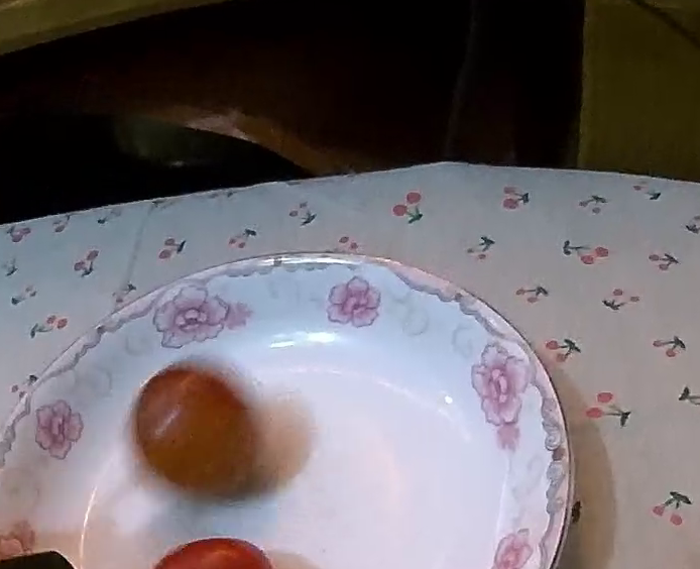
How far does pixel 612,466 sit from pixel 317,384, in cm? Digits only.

10.3

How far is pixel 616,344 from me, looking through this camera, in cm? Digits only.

25.8

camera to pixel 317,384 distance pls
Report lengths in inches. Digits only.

10.0

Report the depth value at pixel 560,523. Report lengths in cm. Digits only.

17.2

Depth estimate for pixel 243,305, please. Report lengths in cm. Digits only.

27.1

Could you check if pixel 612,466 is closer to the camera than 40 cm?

yes

